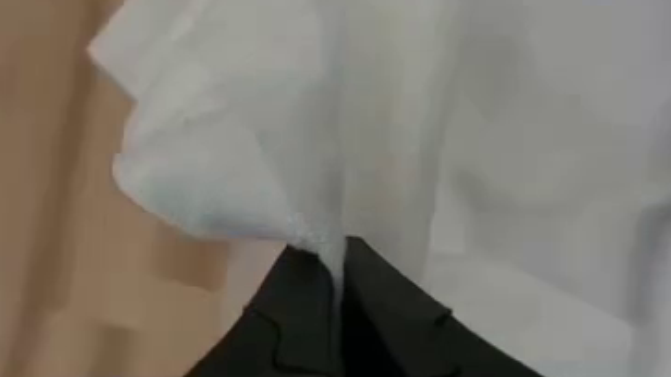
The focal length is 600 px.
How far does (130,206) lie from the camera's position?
0.277 m

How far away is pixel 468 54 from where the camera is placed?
25.9 cm

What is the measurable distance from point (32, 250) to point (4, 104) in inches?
2.83

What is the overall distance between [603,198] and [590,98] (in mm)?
43

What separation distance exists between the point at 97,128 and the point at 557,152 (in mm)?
208

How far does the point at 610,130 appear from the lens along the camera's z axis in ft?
0.860

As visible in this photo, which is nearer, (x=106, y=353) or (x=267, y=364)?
(x=267, y=364)

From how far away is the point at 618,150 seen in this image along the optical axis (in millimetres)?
263

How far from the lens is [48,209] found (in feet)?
0.916

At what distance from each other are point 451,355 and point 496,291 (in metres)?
0.214

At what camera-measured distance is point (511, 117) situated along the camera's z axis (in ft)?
0.860

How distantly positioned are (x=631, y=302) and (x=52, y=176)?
269 mm

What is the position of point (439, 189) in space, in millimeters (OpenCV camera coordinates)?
(45, 0, 267)

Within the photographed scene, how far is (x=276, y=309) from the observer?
7.6 cm

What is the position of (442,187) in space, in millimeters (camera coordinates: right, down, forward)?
(46, -1, 267)

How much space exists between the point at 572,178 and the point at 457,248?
57mm

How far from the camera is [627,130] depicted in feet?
0.860

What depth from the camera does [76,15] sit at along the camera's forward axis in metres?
0.268

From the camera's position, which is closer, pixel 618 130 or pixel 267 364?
pixel 267 364

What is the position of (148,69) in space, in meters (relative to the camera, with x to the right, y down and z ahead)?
(-0.086, -0.055, 0.267)
